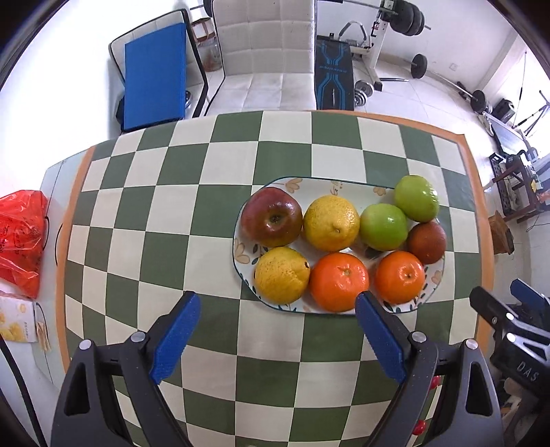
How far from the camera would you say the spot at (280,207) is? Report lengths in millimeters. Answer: roughly 200 millimeters
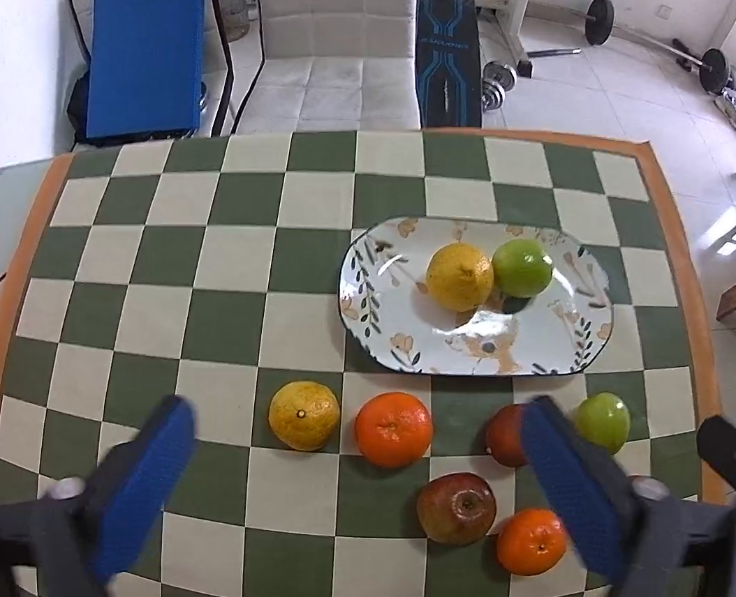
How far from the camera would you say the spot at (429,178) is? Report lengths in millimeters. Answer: roughly 471 millimeters
